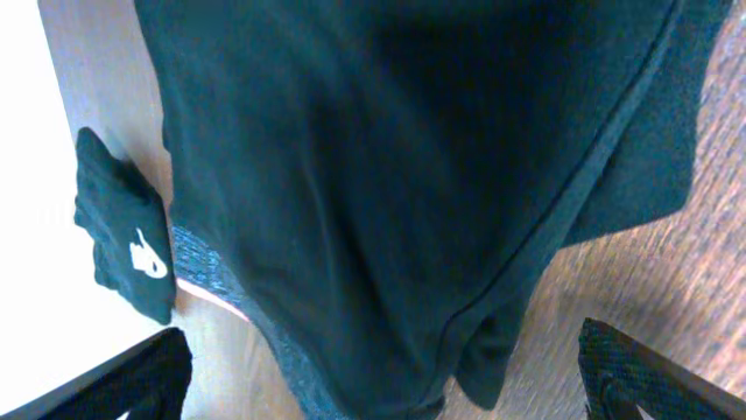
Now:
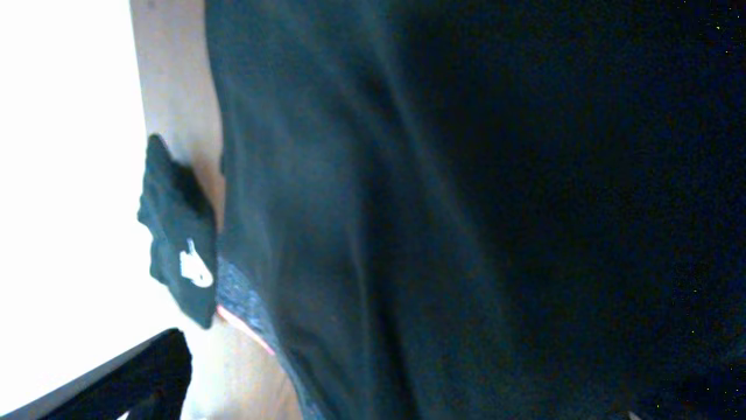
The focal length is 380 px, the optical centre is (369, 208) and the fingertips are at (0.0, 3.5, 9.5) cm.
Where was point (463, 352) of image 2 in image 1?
[418, 226]
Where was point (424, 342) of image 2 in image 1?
[380, 234]
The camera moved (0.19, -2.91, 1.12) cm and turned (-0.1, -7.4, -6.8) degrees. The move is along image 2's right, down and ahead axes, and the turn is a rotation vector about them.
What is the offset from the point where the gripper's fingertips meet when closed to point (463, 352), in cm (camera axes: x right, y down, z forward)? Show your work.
Same point in image 1: (418, 226)
Lens distortion: small
Without the rotation = (418, 226) rotated by (0.1, 7.4, 6.8) degrees = (466, 235)
Parallax in y = 235 - 352 = -117 px
Pixels from centre = 235 - 208 = 27 px
Depth = (focal length * move down - pixels from centre * move ahead) / parallax = (380 * (-2.91) - 27 * 1.12) / (-117) = (-1105.8 - 30.24) / (-117) = -1136.04 / (-117) = 9.7 cm
Right of the camera = (x - centre x) * depth / focal length = (463 - 369) * 9.7 / 380 = 2.4 cm
Down from the camera = (y - centre y) * depth / focal length = (352 - 208) * 9.7 / 380 = 3.7 cm
Offset = (right, down, depth) - fingertips = (2.4, 3.7, 9.7) - (0.0, 3.5, 9.5) = (2.4, 0.2, 0.2) cm
If I closed now, would that point be between the fingertips? maybe
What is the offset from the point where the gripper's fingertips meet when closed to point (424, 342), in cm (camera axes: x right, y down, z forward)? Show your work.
Same point in image 1: (380, 234)
Lens distortion: small
Without the rotation = (380, 234) rotated by (0.1, 7.4, 6.8) degrees = (426, 238)
Parallax in y = 238 - 342 = -104 px
Pixels from centre = 238 - 208 = 30 px
Depth = (focal length * move down - pixels from centre * move ahead) / parallax = (380 * (-2.91) - 30 * 1.12) / (-104) = (-1105.8 - 33.6) / (-104) = -1139.4 / (-104) = 11.0 cm
Right of the camera = (x - centre x) * depth / focal length = (424 - 369) * 11.0 / 380 = 1.6 cm
Down from the camera = (y - centre y) * depth / focal length = (342 - 208) * 11.0 / 380 = 3.9 cm
Offset = (right, down, depth) - fingertips = (1.6, 3.9, 11.0) - (0.0, 3.5, 9.5) = (1.6, 0.4, 1.5) cm
If I closed now, would that point be between the fingertips? maybe
